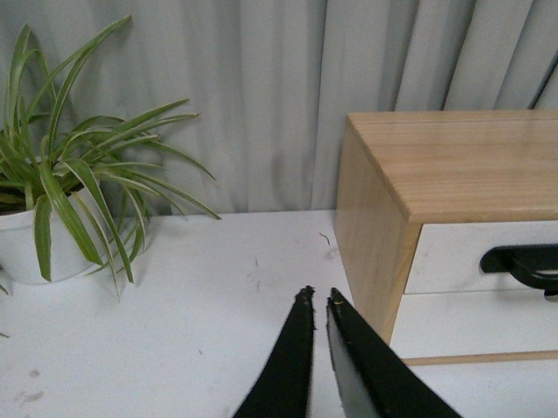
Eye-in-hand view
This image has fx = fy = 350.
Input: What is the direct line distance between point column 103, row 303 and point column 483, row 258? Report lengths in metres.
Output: approx 0.455 metres
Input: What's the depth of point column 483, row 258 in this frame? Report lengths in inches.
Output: About 11.7 inches.
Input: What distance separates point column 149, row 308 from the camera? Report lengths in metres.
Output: That's 0.461 metres.
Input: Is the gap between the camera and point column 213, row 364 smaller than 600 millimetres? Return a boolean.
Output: true
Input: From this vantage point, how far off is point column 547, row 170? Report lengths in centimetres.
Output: The camera is 33.2 centimetres from point column 547, row 170.
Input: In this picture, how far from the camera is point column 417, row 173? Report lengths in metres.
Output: Somewhere near 0.329 metres.
